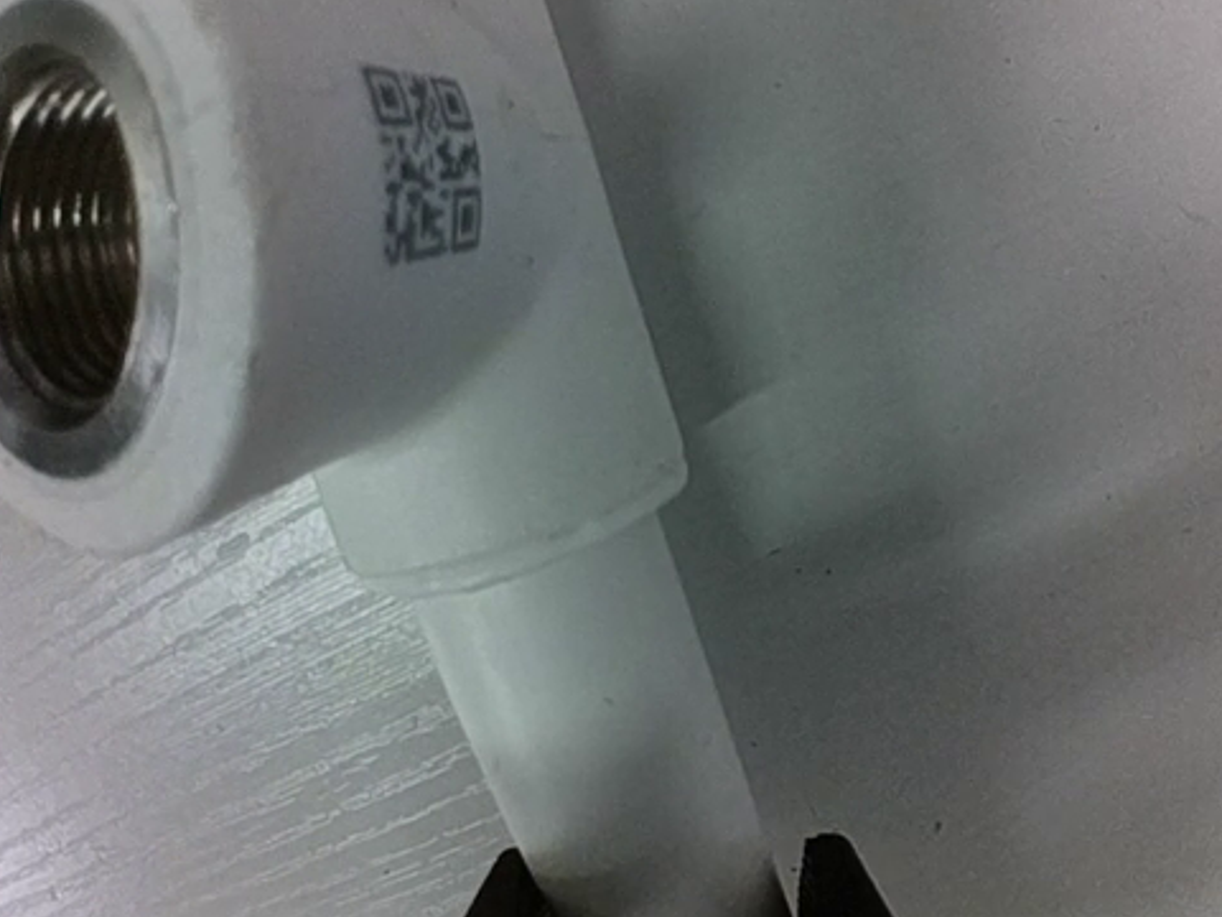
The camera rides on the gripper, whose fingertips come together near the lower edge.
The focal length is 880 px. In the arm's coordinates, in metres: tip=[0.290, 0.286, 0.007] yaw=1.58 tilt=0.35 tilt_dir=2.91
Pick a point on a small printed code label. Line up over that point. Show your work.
Small printed code label: at (421, 113)
Spot straight below the gripper: (696, 873)
Error right in the picture ≈ -0.019 m
Error up in the picture ≈ 0.076 m
Picture right, in the arm's axes = (cos(yaw), sin(yaw)) = (cos(1.58), sin(1.58)) = (-0.009, 1.000)
Picture up, in the arm's axes = (-sin(yaw), cos(yaw)) = (-1.000, -0.009)
Move = error right × picture right + error up × picture up = -0.019 × (-0.009, 1.000) + 0.076 × (-1.000, -0.009) = (-0.076, -0.020) m
Target = tip + move = (0.290, 0.286) + (-0.076, -0.020) = (0.214, 0.266) m
Length of the move = √((-0.076)² + (-0.020)²) = 0.079 m
Already lined up (within 0.02 m)? 0.079 ≥ 0.02, so no
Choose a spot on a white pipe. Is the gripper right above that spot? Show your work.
White pipe: at (574, 663)
Spot straight below the gripper: (696, 873)
Error right in the picture ≈ -0.012 m
Error up in the picture ≈ 0.033 m
Picture right, in the arm's axes = (cos(yaw), sin(yaw)) = (cos(1.58), sin(1.58)) = (-0.009, 1.000)
Picture up, in the arm's axes = (-sin(yaw), cos(yaw)) = (-1.000, -0.009)
Move = error right × picture right + error up × picture up = -0.012 × (-0.009, 1.000) + 0.033 × (-1.000, -0.009) = (-0.033, -0.012) m
Target = tip + move = (0.290, 0.286) + (-0.033, -0.012) = (0.257, 0.274) m
Length of the move = √((-0.033)² + (-0.012)²) = 0.035 m
Lined up (within 0.02 m)? 0.035 ≥ 0.02, so no
